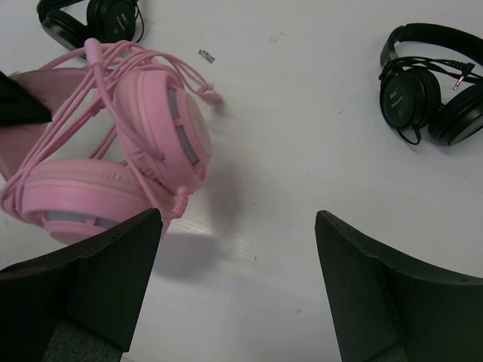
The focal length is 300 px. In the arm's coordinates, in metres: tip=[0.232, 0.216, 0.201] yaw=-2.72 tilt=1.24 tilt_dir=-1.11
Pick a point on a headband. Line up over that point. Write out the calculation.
Headband: at (445, 37)
Spot straight below the gripper: (264, 257)
Offset right in the image ~ 0.245 m
Offset up in the image ~ 0.279 m
Image right, in the arm's axes = (cos(yaw), sin(yaw)) = (cos(-2.72), sin(-2.72)) = (-0.912, -0.409)
Image up, in the arm's axes = (-sin(yaw), cos(yaw)) = (0.409, -0.912)
Move = offset right * image right + offset up * image up = 0.245 * (-0.912, -0.409) + 0.279 * (0.409, -0.912) = (-0.109, -0.355) m
Goal = tip + move = (0.232, 0.216) + (-0.109, -0.355) = (0.123, -0.139) m
Length of the move = sqrt((-0.109)**2 + (-0.355)**2) = 0.371 m
Already lined up (within 0.02 m)? 0.371 >= 0.02, so no
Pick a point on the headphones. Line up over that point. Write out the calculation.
Headphones: at (76, 197)
Spot straight below the gripper: (264, 257)
Offset right in the image ~ -0.111 m
Offset up in the image ~ 0.021 m
Image right, in the arm's axes = (cos(yaw), sin(yaw)) = (cos(-2.72), sin(-2.72)) = (-0.912, -0.409)
Image up, in the arm's axes = (-sin(yaw), cos(yaw)) = (0.409, -0.912)
Move = offset right * image right + offset up * image up = -0.111 * (-0.912, -0.409) + 0.021 * (0.409, -0.912) = (0.110, 0.026) m
Goal = tip + move = (0.232, 0.216) + (0.110, 0.026) = (0.342, 0.242) m
Length of the move = sqrt(0.110**2 + 0.026**2) = 0.113 m
Already lined up (within 0.02 m)? 0.113 >= 0.02, so no
